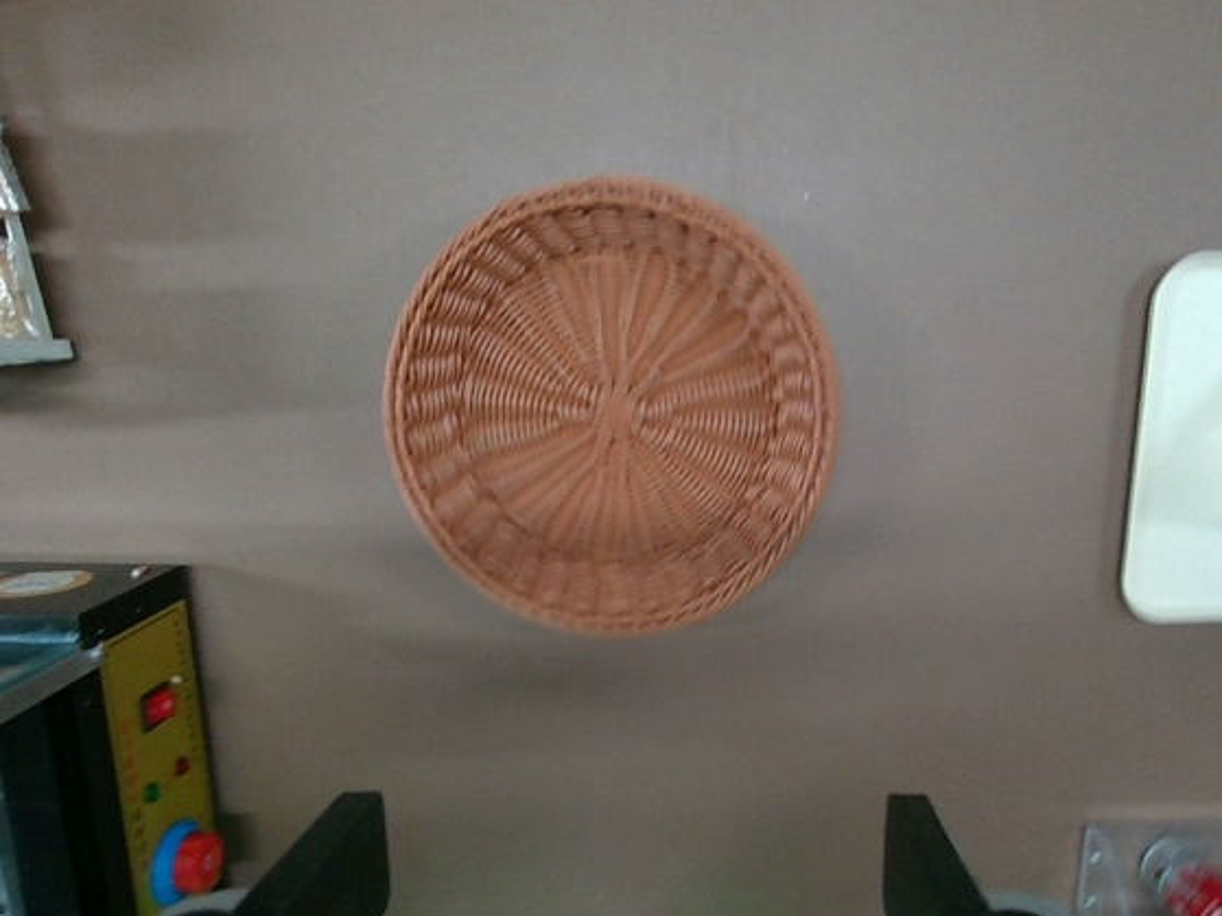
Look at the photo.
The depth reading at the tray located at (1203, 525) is 63cm.
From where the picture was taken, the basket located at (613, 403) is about 59cm away.
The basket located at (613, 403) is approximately 29cm in width.
